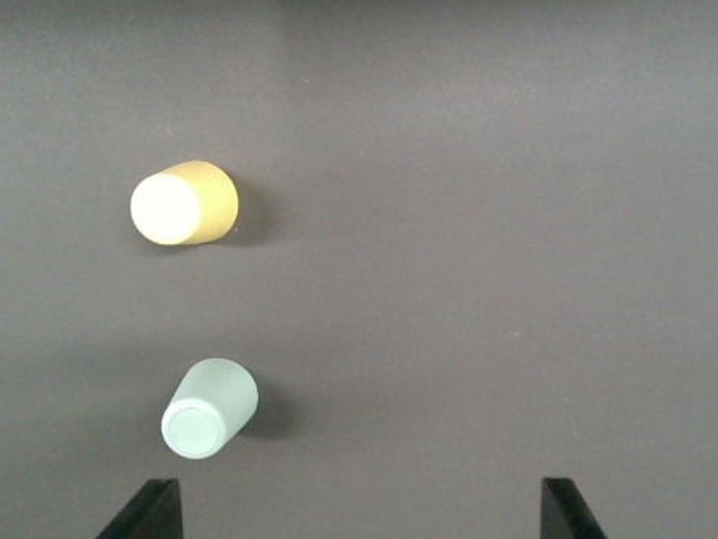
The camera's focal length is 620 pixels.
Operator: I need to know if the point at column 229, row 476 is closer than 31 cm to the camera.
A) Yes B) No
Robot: B
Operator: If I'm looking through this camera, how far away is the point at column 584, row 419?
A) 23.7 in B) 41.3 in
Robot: A
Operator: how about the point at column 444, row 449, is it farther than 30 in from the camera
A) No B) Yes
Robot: A
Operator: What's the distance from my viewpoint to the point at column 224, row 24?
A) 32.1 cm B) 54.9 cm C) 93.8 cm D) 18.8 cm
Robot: B
